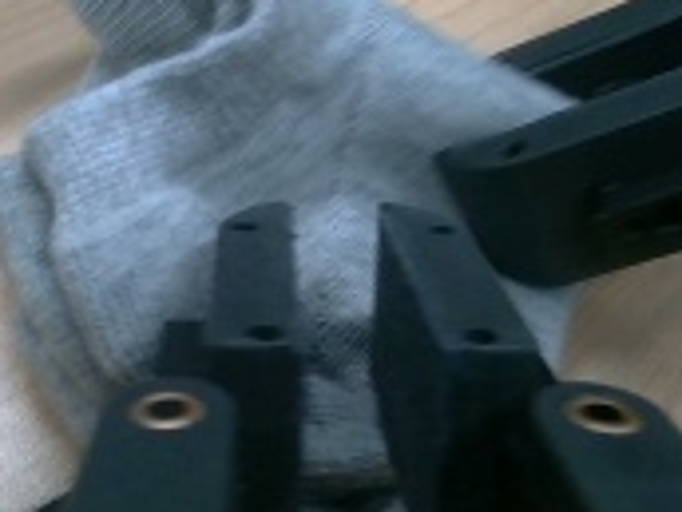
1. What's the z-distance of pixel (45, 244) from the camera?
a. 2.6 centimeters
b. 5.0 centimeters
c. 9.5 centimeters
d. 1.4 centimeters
c. 9.5 centimeters
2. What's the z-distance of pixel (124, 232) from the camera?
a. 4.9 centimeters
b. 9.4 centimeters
b. 9.4 centimeters
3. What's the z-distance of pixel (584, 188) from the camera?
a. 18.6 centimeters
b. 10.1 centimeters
b. 10.1 centimeters
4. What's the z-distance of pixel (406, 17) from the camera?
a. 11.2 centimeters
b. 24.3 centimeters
a. 11.2 centimeters
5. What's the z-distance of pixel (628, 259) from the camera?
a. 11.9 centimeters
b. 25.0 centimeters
a. 11.9 centimeters
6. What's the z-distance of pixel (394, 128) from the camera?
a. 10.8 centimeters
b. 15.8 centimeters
a. 10.8 centimeters
